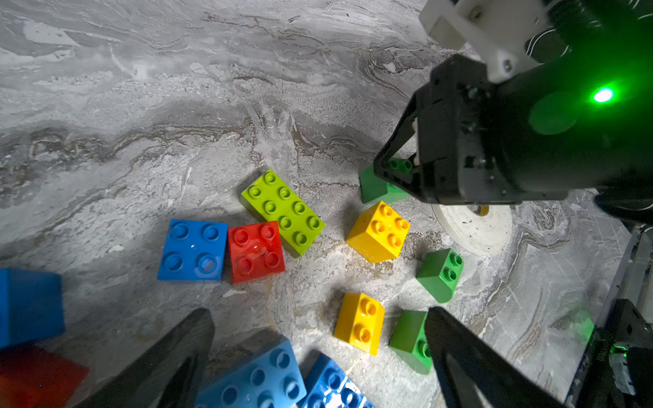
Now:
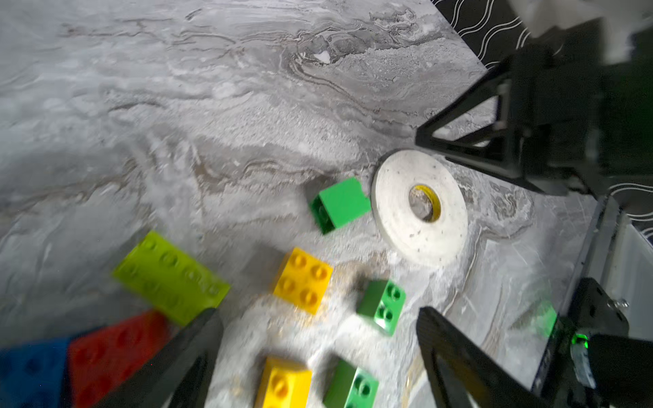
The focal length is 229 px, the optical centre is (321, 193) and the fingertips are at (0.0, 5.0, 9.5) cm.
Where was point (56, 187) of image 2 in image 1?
[197, 127]
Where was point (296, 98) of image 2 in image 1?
[368, 94]
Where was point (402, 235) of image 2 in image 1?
[456, 221]
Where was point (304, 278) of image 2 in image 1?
[390, 225]
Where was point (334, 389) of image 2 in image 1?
[399, 334]
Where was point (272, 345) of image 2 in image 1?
[348, 285]
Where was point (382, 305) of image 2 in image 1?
[446, 266]
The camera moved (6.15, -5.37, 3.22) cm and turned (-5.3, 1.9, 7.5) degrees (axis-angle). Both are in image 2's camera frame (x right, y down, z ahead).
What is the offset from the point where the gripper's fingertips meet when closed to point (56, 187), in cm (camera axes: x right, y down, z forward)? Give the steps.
Match in image 1: (197, 127)
Lens distortion: small
Without the rotation = (197, 127) rotated by (5.3, -1.9, -7.5) degrees = (174, 120)
Shift in x = 174 - 56 = 118 px
Pixels from centre = 174 - 321 = -147 px
Depth = (focal length * move right - pixels from centre * move ahead) / shift = (229 * 6.15 - (-147) * 3.22) / 118 = (1408.35 - (-473.34)) / 118 = 1881.69 / 118 = 15.9 cm
Right of the camera = (x - centre x) * depth / focal length = (56 - 321) * 15.9 / 229 = -18.4 cm
Down from the camera = (y - centre y) * depth / focal length = (187 - 193) * 15.9 / 229 = -0.4 cm
Offset = (right, down, depth) - fingertips = (-18.4, -0.4, 15.9) - (0.0, 5.0, 9.5) = (-18.4, -5.4, 6.4) cm
Between the fingers? no
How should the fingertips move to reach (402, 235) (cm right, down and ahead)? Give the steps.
Match in image 1: (456, 221)
Lens distortion: small
Without the rotation = (456, 221) rotated by (5.3, -1.9, -7.5) degrees = (447, 182)
Shift in y = 182 - 235 = -53 px
Pixels from centre = 182 - 193 = -11 px
Depth = (focal length * move down - pixels from centre * move ahead) / shift = (229 * (-5.37) - (-11) * 3.22) / (-53) = (-1229.73 - (-35.42)) / (-53) = -1194.31 / (-53) = 22.5 cm
Right of the camera: about 8.0 cm
Down from the camera: about 3.9 cm
Offset = (right, down, depth) - fingertips = (8.0, 3.9, 22.5) - (0.0, 5.0, 9.5) = (8.0, -1.1, 13.0) cm
Between the fingers? no
